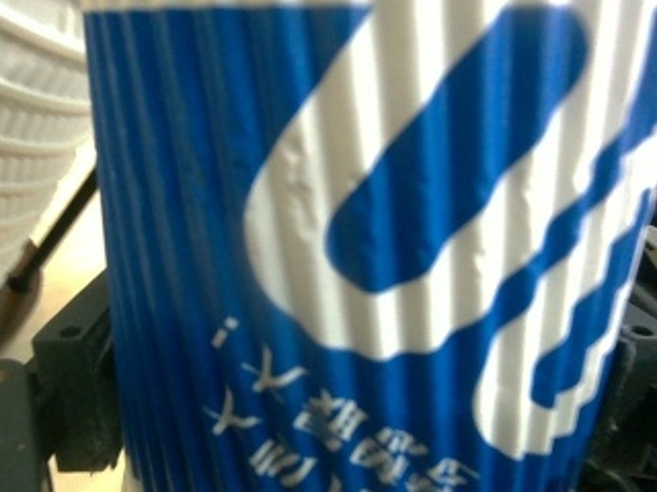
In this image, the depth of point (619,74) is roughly 1.6 in.
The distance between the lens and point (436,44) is 1.5 in.
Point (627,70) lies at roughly 1.7 in from the camera.
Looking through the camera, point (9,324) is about 6.1 in away.
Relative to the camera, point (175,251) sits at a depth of 1.8 in.
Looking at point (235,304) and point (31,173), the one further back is point (31,173).
